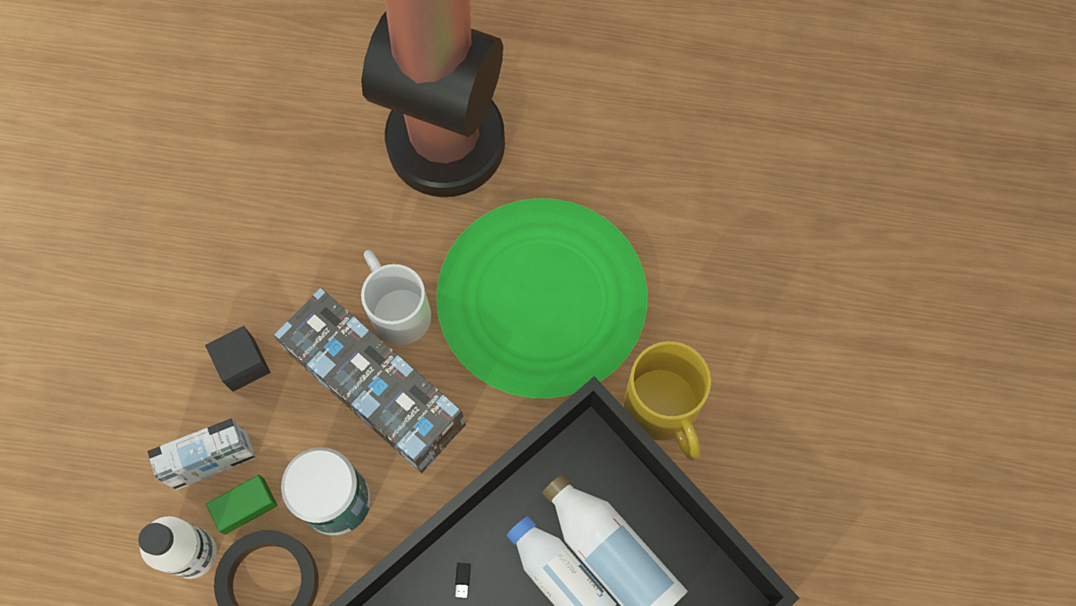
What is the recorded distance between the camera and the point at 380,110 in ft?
4.581

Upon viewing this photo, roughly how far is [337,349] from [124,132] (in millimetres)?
410

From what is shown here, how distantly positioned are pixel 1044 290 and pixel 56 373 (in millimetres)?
1114

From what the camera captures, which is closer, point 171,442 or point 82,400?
point 171,442

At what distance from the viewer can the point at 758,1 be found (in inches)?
56.76

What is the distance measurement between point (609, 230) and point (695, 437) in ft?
0.909

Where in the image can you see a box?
(371, 380)

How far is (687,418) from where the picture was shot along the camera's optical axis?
118.4 cm

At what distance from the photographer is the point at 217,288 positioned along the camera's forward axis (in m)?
1.326

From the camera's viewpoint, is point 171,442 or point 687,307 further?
point 687,307

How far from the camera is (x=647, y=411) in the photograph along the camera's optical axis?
117.1 cm

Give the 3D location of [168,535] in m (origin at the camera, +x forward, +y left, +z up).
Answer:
(1.112, 0.353, -0.222)

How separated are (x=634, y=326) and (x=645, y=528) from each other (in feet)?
0.726

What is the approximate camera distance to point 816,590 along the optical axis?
3.994 feet

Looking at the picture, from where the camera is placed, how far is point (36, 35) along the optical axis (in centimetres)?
143.1

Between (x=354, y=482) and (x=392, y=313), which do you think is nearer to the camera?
(x=354, y=482)

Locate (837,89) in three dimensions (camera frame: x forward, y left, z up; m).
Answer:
(1.403, -0.361, 0.257)

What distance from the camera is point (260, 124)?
1391mm
